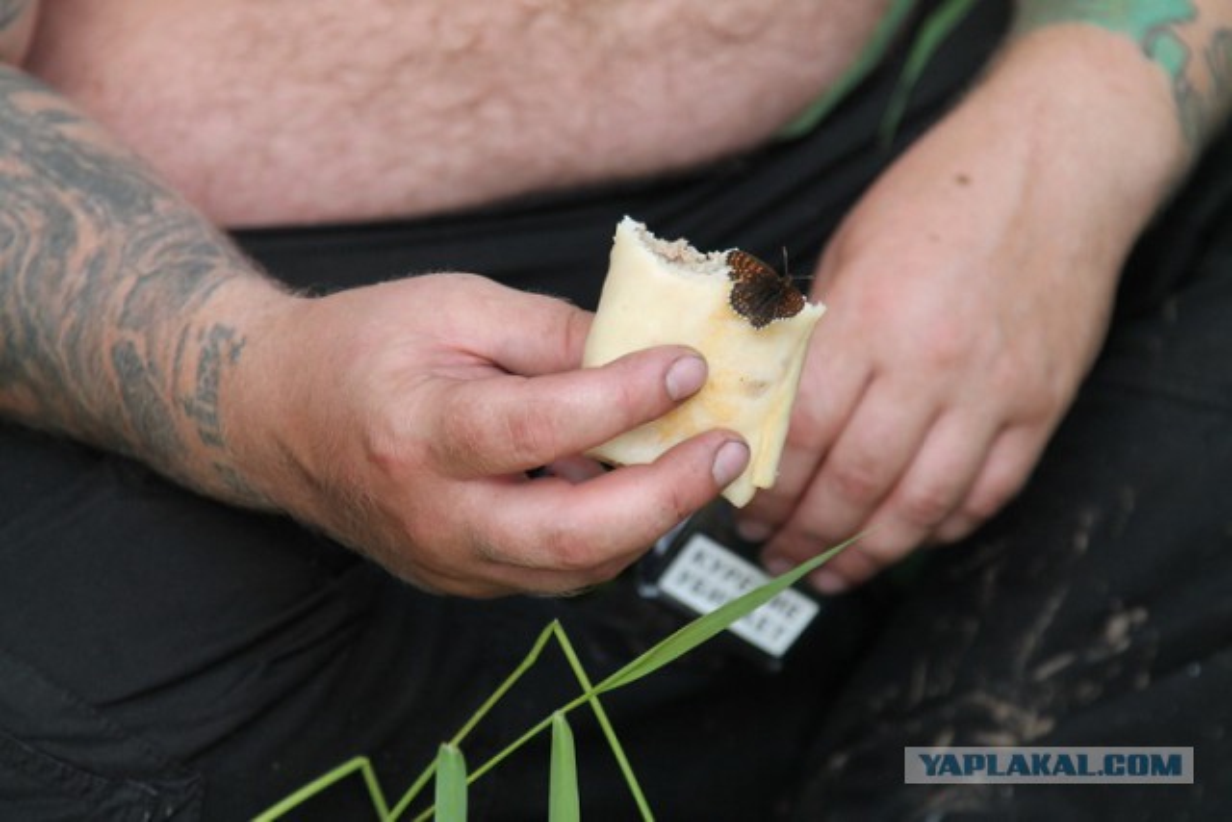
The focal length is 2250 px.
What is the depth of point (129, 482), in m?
0.871
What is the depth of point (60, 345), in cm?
87.2
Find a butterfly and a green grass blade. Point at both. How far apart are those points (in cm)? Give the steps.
Butterfly: pixel (761, 291), depth ≈ 70.9 cm
Green grass blade: pixel (713, 624), depth ≈ 68.2 cm
Difference across the image ≈ 10.4 cm
Depth difference = 70.9 − 68.2 = 2.7 cm
Straight-line distance = √(difference across the image² + depth difference²) = √(10.4² + 2.7²) = 10.7 cm
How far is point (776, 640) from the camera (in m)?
0.964
